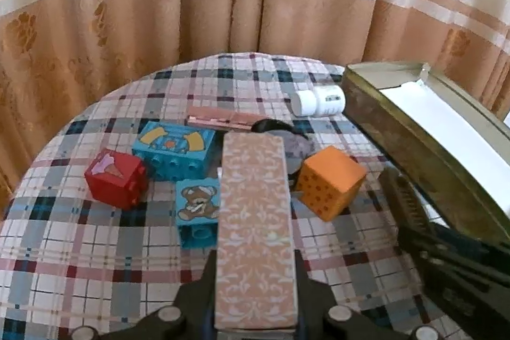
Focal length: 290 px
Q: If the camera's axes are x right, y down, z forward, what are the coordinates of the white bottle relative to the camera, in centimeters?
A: (7.4, -9.3, 30.0)
